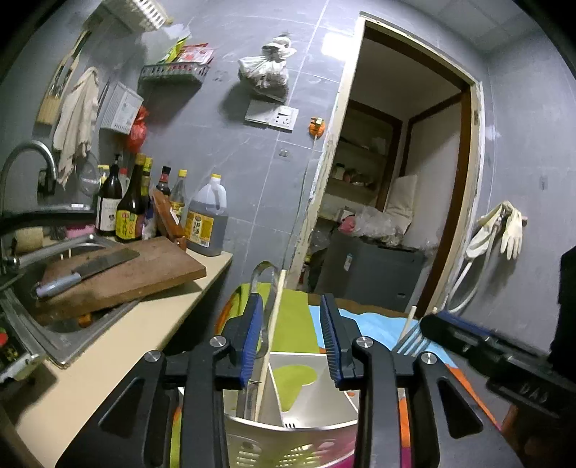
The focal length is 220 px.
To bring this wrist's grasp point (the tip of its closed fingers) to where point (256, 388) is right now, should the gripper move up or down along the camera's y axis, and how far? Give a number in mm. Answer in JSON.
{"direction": "down", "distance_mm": 70}

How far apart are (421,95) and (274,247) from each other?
196.6cm

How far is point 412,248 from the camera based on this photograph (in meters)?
1.283

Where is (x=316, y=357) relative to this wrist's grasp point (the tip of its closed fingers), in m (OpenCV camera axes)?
(0.023, 0.064, 0.042)

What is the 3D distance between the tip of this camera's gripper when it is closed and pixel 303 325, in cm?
29.8

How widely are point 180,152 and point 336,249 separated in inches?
44.46

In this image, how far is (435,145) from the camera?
1.277 meters

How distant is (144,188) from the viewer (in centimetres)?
57.5

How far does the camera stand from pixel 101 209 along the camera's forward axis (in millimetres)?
487

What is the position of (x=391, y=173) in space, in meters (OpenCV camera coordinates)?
(0.975, -0.663, 1.874)

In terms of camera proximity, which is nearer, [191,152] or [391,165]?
[191,152]

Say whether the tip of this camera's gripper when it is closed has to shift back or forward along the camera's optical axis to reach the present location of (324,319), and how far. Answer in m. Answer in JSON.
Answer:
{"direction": "back", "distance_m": 0.027}

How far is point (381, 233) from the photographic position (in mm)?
1248

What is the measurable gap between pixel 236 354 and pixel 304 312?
398mm

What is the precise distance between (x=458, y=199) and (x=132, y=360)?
124.9 centimetres

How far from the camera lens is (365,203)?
2050 millimetres

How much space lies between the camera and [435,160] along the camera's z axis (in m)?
1.273

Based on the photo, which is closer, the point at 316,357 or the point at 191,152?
the point at 316,357

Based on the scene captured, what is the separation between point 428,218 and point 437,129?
73.1 cm

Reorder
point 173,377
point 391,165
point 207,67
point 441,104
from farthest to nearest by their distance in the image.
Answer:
point 391,165
point 441,104
point 207,67
point 173,377

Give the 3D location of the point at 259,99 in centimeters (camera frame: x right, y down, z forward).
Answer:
(-10.4, -49.6, 64.4)

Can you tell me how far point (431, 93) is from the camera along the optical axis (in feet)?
4.152

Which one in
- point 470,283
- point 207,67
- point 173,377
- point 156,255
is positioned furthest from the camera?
point 470,283

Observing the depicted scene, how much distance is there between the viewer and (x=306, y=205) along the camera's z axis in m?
0.744

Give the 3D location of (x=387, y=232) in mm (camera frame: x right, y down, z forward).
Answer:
(590, -61, 1239)

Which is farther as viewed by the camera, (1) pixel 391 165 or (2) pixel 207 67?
(1) pixel 391 165

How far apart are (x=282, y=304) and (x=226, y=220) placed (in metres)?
0.344
